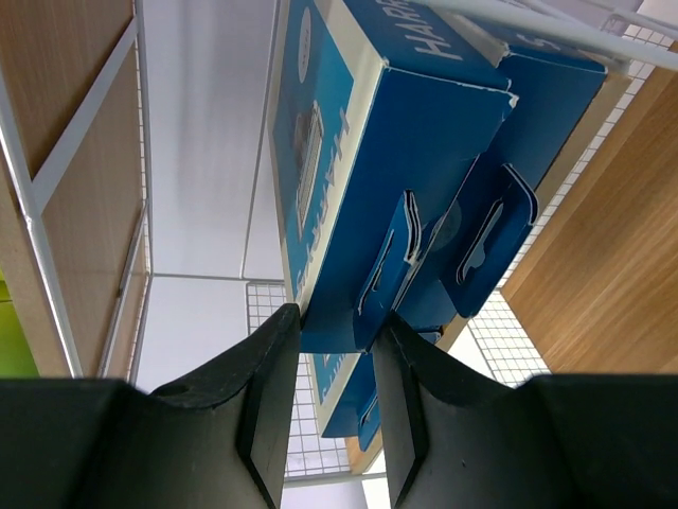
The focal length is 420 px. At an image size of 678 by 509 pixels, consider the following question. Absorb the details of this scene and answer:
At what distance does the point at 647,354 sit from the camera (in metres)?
0.331

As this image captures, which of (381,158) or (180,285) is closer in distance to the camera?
(381,158)

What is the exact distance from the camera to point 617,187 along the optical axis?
36.5cm

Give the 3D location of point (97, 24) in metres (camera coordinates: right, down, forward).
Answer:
(-0.101, -0.096, 0.174)

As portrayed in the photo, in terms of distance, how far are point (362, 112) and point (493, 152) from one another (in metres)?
0.045

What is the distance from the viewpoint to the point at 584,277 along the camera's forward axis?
392 mm

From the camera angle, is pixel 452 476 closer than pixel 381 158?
Yes

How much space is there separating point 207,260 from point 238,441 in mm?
429

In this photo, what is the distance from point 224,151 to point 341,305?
0.294m

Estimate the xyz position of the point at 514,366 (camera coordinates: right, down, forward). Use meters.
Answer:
(0.180, 0.115, 0.421)

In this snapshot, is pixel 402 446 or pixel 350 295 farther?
pixel 350 295

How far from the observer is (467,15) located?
0.102 metres

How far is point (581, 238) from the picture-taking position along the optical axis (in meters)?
0.399

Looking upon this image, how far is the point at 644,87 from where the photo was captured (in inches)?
13.60

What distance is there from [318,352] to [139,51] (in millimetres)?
224

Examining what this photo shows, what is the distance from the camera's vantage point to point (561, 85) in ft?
0.362

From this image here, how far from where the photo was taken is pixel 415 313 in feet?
0.560
